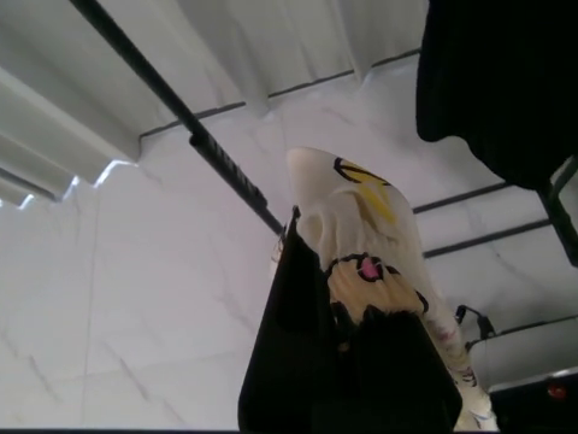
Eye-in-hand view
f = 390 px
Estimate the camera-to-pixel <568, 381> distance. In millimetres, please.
696
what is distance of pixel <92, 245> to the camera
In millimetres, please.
1483
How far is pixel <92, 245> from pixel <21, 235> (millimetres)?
373
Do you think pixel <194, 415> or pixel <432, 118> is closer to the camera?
pixel <432, 118>
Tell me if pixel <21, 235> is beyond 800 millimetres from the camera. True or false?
true
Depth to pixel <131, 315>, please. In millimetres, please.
1331
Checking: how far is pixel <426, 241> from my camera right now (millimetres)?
1149
